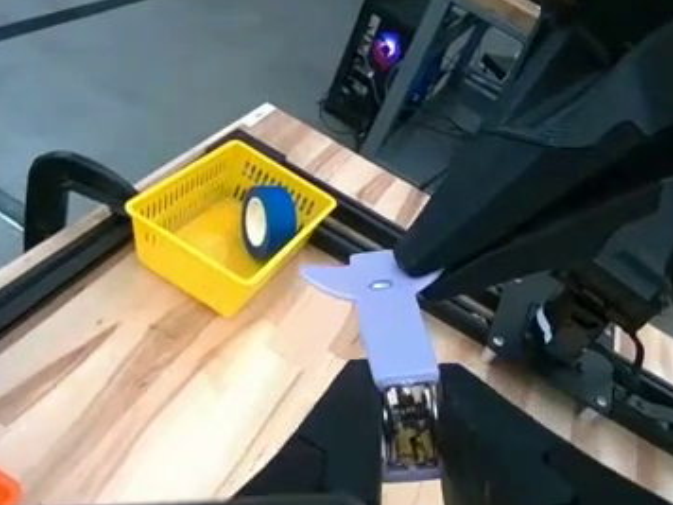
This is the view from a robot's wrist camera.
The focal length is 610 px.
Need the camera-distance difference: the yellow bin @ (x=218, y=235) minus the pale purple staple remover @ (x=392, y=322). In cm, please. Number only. 43.5
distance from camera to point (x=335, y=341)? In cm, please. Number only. 50.7
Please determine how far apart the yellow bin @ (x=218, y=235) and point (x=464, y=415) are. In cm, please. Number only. 47.9
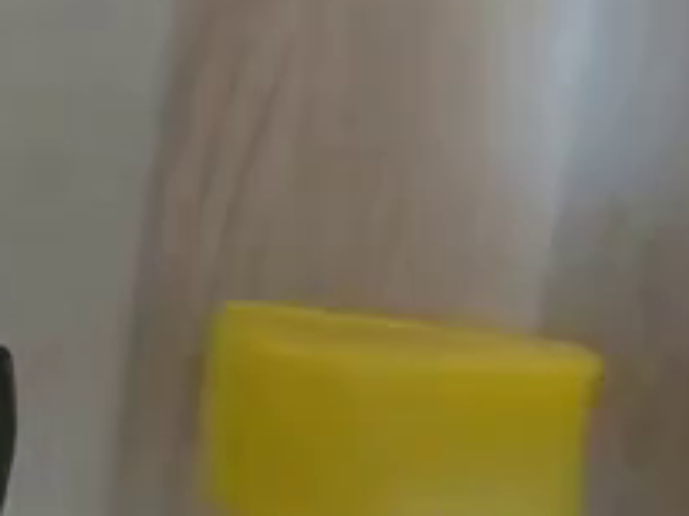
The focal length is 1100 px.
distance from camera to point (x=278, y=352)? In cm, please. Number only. 10.2
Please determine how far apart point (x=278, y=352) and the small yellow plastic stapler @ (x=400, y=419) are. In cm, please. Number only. 1.3
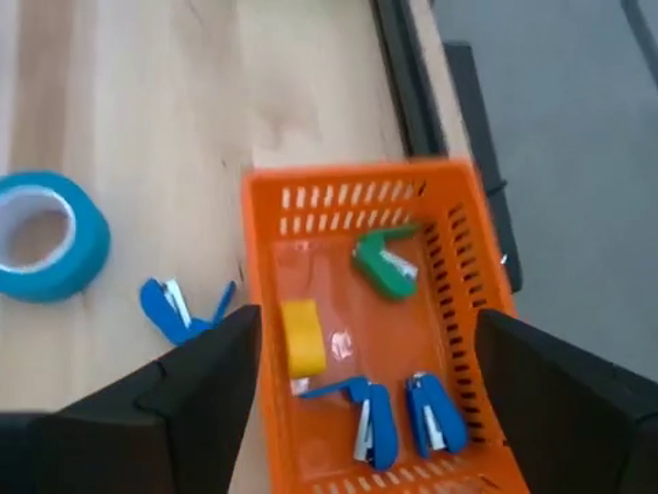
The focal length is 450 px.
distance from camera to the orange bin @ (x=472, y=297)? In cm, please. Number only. 21.8
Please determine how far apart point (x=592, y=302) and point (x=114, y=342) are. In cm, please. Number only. 131.8
